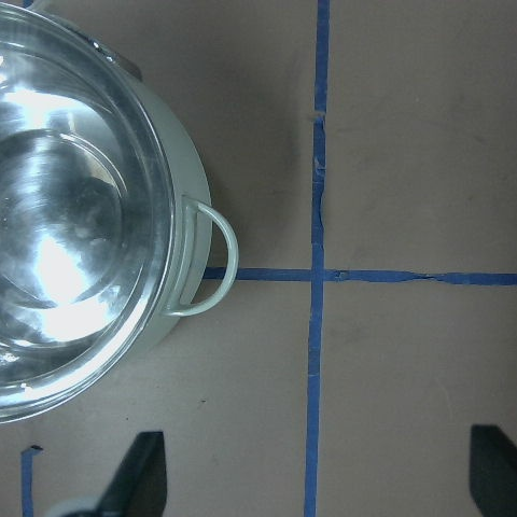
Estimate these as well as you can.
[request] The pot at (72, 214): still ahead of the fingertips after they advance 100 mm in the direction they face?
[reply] Yes
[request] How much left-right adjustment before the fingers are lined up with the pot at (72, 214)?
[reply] Left: 160 mm
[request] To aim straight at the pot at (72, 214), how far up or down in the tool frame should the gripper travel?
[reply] Up: 71 mm
